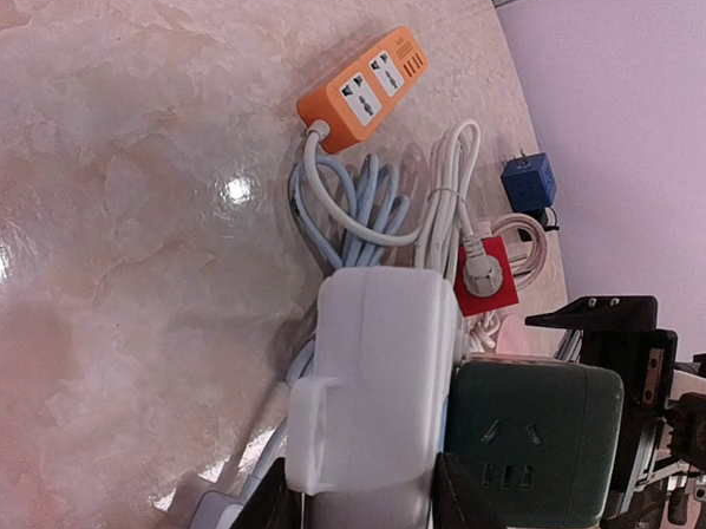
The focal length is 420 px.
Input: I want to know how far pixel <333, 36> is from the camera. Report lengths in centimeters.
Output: 31.9 cm
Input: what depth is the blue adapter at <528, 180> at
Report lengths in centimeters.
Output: 51.9 cm
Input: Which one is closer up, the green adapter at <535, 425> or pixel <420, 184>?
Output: the green adapter at <535, 425>
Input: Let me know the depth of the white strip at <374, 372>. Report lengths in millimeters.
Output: 86 mm
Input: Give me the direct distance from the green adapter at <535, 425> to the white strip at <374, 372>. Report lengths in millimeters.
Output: 67 mm
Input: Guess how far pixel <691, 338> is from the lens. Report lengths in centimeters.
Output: 64.7 cm
